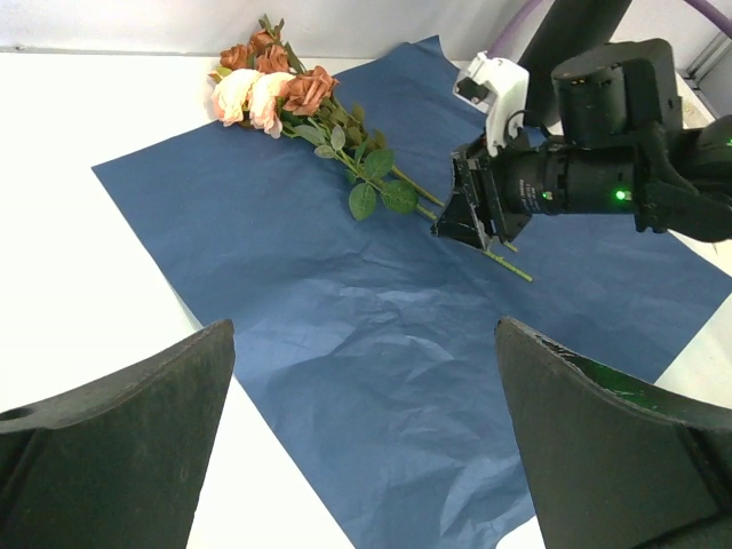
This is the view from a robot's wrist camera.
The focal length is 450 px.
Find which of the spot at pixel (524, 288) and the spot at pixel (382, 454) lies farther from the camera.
The spot at pixel (524, 288).

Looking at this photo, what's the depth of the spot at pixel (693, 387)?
48.1cm.

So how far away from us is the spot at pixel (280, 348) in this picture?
41.8cm.

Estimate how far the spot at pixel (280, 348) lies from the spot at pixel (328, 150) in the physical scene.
24.6cm.

